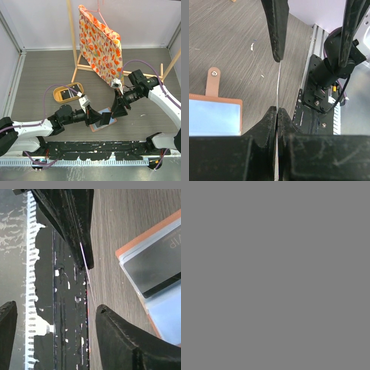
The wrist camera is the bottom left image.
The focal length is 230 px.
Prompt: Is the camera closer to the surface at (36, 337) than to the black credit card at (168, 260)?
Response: No

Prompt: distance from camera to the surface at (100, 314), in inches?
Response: About 5.0 in

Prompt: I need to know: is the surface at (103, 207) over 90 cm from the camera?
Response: No

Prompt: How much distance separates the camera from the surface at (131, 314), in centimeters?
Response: About 31.8 cm

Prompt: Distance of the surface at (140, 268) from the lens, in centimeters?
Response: About 30.0 cm

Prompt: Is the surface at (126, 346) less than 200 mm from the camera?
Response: Yes

